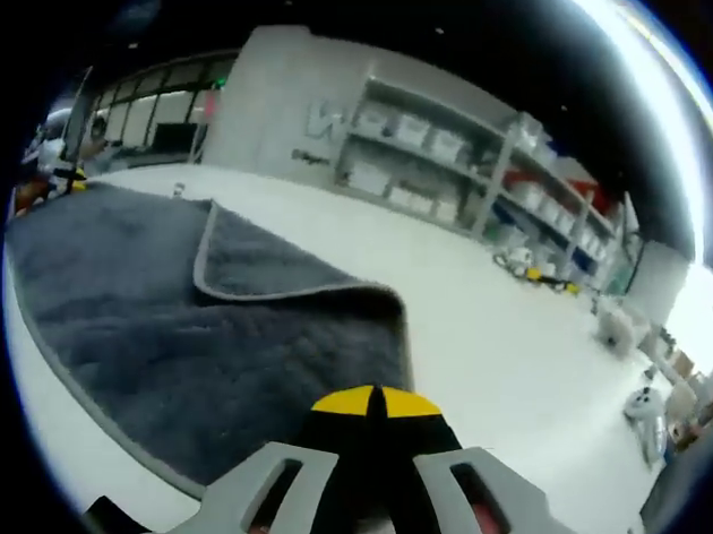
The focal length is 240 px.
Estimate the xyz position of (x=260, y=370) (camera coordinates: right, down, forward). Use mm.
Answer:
(-49, 52, 107)

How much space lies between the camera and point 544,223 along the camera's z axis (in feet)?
8.290

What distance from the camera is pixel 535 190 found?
6.568ft

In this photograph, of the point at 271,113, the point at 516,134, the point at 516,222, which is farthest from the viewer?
the point at 516,222

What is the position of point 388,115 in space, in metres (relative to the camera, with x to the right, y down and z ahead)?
(0.329, -1.676, 2.265)

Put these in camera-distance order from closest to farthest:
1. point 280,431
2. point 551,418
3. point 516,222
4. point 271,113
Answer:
1. point 280,431
2. point 551,418
3. point 271,113
4. point 516,222

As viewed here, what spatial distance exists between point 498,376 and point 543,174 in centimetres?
305.2

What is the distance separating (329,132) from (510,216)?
2523 millimetres

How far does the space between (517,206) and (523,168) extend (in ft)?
1.865

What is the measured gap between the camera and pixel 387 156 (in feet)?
8.117

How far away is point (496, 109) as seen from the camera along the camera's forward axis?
2.195 metres

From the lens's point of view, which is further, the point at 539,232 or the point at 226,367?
the point at 539,232

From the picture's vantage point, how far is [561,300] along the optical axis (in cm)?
55.3

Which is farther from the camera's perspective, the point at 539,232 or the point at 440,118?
the point at 539,232

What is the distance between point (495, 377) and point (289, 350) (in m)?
0.165

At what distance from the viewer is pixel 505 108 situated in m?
2.177

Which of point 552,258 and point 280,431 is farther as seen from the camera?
point 552,258

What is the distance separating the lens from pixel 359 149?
244.1 centimetres

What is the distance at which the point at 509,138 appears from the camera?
1754mm

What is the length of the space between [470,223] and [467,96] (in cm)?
165.7

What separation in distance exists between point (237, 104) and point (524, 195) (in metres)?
3.368

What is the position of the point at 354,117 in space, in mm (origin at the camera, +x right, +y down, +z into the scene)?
(-35, -1392, 1920)

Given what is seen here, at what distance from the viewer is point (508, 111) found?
219.0 cm
